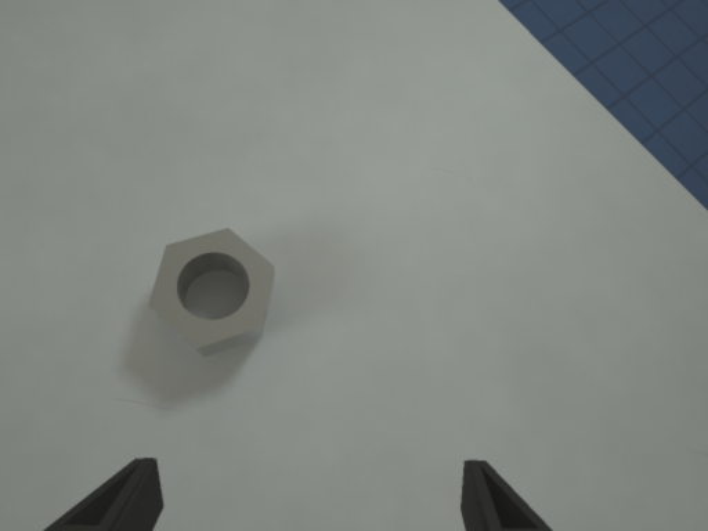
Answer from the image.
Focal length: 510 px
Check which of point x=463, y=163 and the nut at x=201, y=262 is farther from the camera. Point x=463, y=163.
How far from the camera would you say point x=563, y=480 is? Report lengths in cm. 19.7 cm or so.
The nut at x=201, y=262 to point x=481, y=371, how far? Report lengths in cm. Close to 11.7 cm.
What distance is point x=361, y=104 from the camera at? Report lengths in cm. Its depth is about 23.7 cm.
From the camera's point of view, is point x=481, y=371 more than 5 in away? yep
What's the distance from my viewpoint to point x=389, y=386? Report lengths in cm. About 19.8 cm from the camera.
